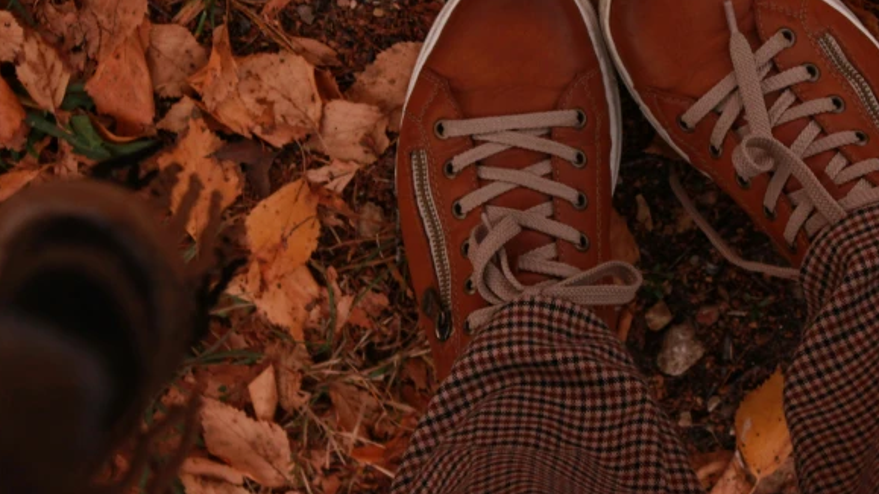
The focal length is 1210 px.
Can you tell me whether the brown leather sneaker at pixel column 509, row 155 or point column 102, row 414 is closer to the camera? Reply in plain English.
Answer:
Weighing the brown leather sneaker at pixel column 509, row 155 against point column 102, row 414 for camera distance, the nearer is point column 102, row 414.
The right brown sneaker at pixel column 767, row 85 or the plaid trouser leg at pixel column 545, row 433: which one is nearer the camera? Reply in plain English.
Answer:
From the camera's viewpoint, the closer of the right brown sneaker at pixel column 767, row 85 and the plaid trouser leg at pixel column 545, row 433 is the plaid trouser leg.
What depth would a depth sensor at the camera report for point column 239, row 61? In centimeters, please. Reply in plain English.
Answer:
Point column 239, row 61 is at a depth of 56.8 centimetres.
